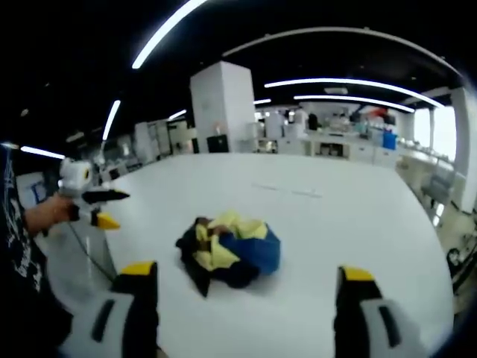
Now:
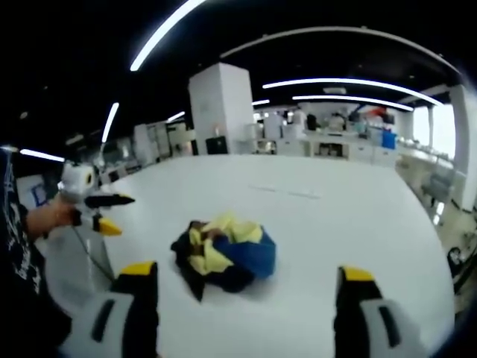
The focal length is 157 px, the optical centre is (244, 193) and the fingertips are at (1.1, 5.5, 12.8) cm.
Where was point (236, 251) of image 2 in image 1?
[242, 247]
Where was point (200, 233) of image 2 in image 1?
[206, 229]
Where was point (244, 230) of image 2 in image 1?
[249, 227]
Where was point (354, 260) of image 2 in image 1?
[355, 260]
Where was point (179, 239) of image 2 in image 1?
[184, 236]
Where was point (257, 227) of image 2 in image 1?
[262, 224]
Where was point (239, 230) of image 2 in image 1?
[244, 226]
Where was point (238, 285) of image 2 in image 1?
[243, 280]
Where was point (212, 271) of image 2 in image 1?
[218, 267]
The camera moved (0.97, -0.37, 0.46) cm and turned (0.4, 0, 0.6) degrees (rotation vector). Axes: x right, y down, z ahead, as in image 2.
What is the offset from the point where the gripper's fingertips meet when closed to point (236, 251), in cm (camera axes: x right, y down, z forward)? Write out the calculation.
Match in image 1: (242, 247)
Lens distortion: small
With the camera's turn undone = (242, 247) rotated by (-0.4, 0, -0.6) degrees = (243, 248)
Shift in x = 243 − 236 = 7 px, too small to triangulate
Depth ≈ 22.6 cm
Right of the camera ≈ -1.2 cm
Down from the camera ≈ 8.7 cm
Offset = (right, down, depth) − fingertips = (-1.2, 8.7, 22.6) − (1.1, 5.5, 12.8) = (-2.3, 3.2, 9.8) cm
Between the fingers? no
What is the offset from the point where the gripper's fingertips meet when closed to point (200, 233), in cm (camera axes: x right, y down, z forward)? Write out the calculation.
Match in image 1: (206, 229)
Lens distortion: small
With the camera's turn undone = (206, 229) rotated by (-0.4, 0, -0.6) degrees = (206, 231)
Shift in x = 206 − 200 = 6 px, too small to triangulate
Depth ≈ 24.7 cm
Right of the camera ≈ -7.3 cm
Down from the camera ≈ 6.5 cm
Offset = (right, down, depth) − fingertips = (-7.3, 6.5, 24.7) − (1.1, 5.5, 12.8) = (-8.4, 1.0, 11.9) cm
Between the fingers? no
